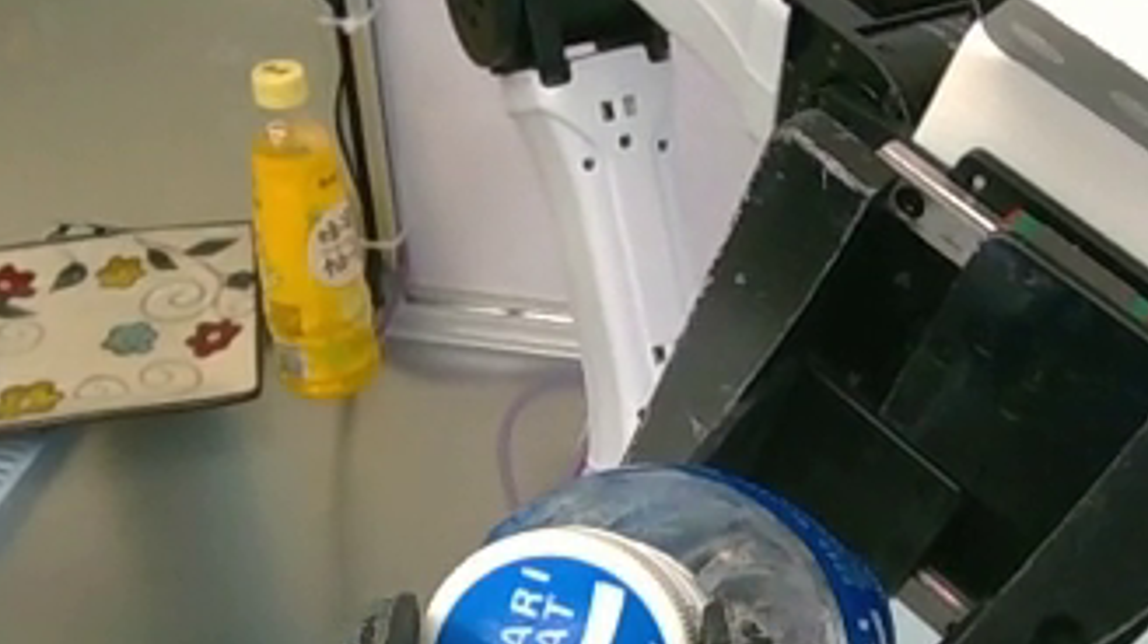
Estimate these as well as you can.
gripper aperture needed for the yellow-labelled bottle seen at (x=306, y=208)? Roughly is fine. ~0.06 metres
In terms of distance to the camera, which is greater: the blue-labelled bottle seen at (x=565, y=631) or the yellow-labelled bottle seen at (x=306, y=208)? The yellow-labelled bottle
